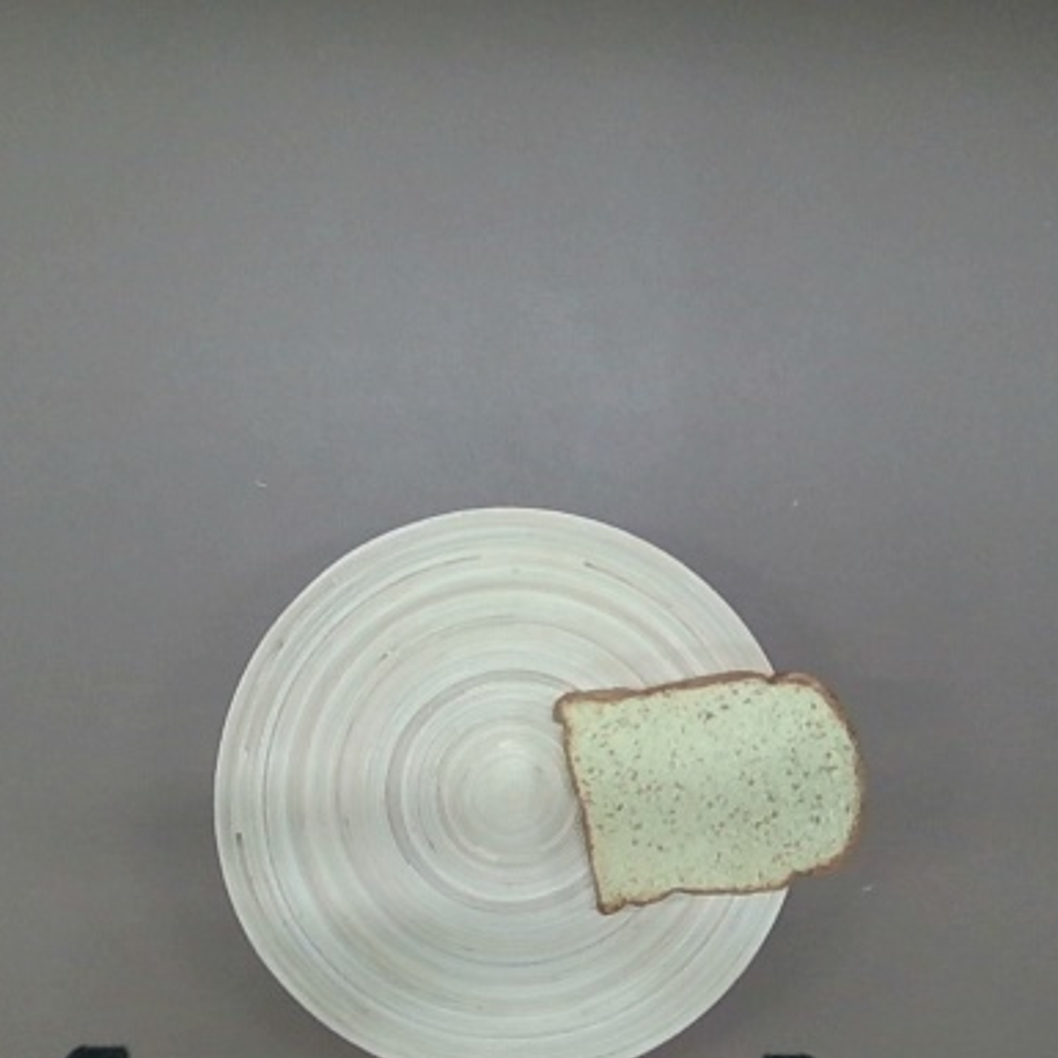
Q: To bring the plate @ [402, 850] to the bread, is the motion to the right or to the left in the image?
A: Right
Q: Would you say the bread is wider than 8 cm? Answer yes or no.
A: Yes
